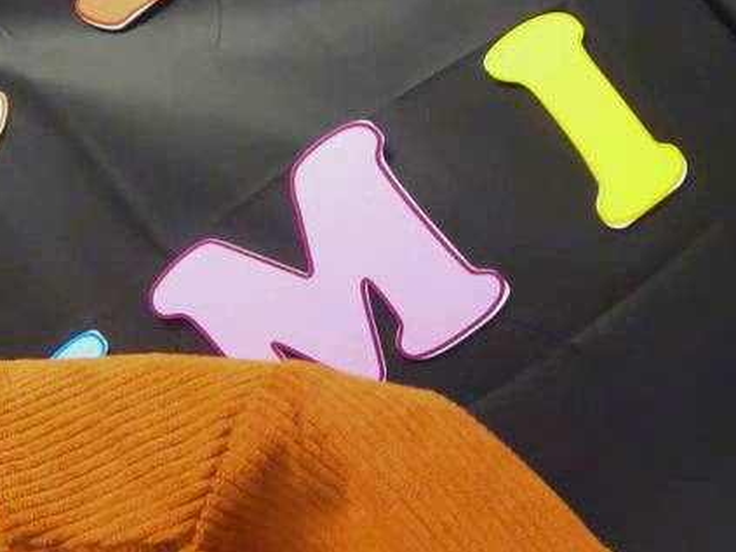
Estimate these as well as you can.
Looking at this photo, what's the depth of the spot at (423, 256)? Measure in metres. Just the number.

0.646

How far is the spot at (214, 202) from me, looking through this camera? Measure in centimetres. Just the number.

66.1

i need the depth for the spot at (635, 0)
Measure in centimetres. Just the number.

67.4

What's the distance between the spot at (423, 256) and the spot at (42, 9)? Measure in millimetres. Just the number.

702

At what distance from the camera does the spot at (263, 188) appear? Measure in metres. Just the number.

0.656

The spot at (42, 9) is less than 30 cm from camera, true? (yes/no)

No

